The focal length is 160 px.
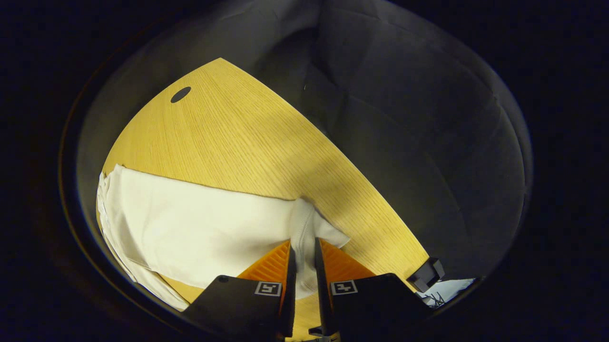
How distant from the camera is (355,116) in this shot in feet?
1.518

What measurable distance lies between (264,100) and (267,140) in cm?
7.9

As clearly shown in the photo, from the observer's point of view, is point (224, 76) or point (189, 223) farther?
point (224, 76)

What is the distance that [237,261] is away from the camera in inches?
4.86

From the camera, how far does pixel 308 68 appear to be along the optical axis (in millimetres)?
485

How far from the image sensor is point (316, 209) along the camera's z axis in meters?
0.147

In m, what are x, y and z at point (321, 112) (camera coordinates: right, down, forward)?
(0.070, -0.301, 0.592)

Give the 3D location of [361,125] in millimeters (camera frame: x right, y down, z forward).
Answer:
(191, -191, 471)

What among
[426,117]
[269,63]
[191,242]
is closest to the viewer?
[191,242]

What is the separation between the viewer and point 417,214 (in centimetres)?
47.2

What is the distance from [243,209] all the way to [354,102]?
0.476 meters

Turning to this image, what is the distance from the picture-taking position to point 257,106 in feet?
0.599

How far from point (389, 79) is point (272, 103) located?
0.324 metres

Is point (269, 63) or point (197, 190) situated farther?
point (269, 63)

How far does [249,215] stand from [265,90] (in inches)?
7.81

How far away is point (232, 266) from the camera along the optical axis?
0.396 feet

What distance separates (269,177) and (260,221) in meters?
0.052

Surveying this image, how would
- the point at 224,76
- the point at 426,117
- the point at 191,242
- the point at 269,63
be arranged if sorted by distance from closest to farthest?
the point at 191,242
the point at 224,76
the point at 426,117
the point at 269,63

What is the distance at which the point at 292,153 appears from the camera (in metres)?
0.164

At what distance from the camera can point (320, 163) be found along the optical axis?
0.530ft

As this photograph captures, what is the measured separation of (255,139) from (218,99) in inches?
4.90

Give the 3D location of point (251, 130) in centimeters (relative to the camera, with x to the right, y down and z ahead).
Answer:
(-6.6, -6.2, 17.1)

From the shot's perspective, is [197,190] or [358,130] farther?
[358,130]
